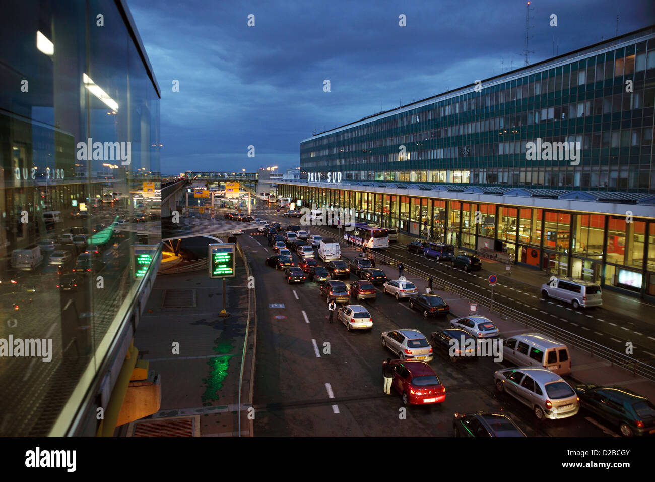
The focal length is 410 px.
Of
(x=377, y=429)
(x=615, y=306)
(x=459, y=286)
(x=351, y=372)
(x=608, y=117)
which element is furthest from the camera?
(x=608, y=117)

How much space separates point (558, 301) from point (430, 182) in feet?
142

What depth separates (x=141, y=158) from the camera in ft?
45.9

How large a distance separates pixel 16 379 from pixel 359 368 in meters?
14.4

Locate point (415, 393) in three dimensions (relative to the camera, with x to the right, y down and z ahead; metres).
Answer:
(2.94, 5.04, 13.61)

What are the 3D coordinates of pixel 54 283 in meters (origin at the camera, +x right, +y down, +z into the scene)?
(-3.85, 0.60, 5.78)

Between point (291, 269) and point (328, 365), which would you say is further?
point (291, 269)

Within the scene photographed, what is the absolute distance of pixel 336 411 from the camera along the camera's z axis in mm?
13398

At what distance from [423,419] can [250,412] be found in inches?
215

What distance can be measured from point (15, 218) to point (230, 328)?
761 inches

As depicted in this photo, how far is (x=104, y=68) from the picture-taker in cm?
680

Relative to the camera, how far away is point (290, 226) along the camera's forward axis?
2731 inches

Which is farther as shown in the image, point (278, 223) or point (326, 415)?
point (278, 223)

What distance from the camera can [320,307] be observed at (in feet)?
87.5

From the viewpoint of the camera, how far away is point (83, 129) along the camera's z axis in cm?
517

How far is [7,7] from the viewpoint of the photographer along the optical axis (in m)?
3.38

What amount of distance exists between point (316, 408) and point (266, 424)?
6.08 feet

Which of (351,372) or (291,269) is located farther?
(291,269)

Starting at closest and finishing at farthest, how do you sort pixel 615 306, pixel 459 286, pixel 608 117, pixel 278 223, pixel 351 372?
pixel 351 372
pixel 615 306
pixel 459 286
pixel 608 117
pixel 278 223

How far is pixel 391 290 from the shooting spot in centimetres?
2889

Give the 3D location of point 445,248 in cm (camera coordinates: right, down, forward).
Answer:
(1221, 81, 4256)

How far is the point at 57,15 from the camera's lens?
4434 millimetres

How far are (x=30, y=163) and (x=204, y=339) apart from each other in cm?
1770
